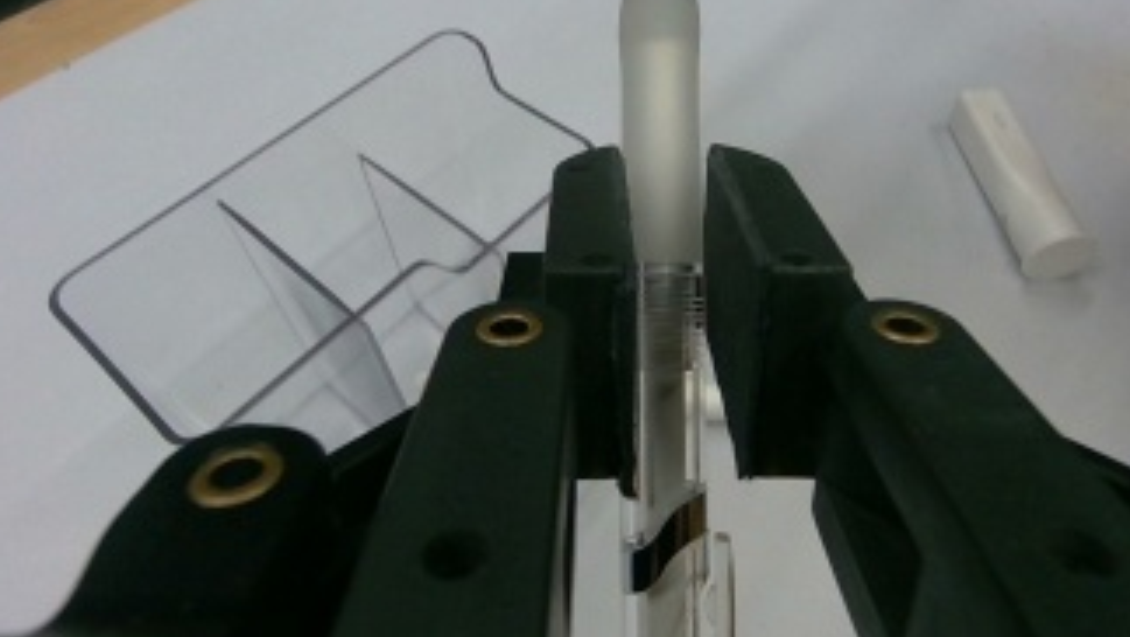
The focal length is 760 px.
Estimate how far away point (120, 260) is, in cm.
18.1
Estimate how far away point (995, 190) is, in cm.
30.8
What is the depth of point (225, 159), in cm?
33.9
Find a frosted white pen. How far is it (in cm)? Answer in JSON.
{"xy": [659, 512], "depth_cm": 9.1}
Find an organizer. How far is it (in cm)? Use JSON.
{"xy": [264, 309], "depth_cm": 21.7}
